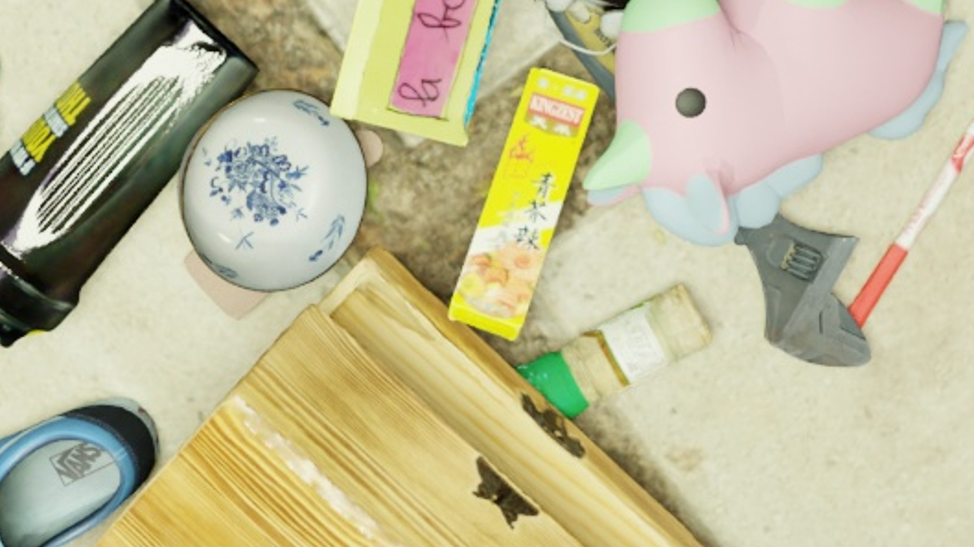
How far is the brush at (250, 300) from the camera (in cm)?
98.3
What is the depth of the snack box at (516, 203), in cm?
92.4
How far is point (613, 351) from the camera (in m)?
0.931
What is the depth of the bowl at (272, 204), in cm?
94.2
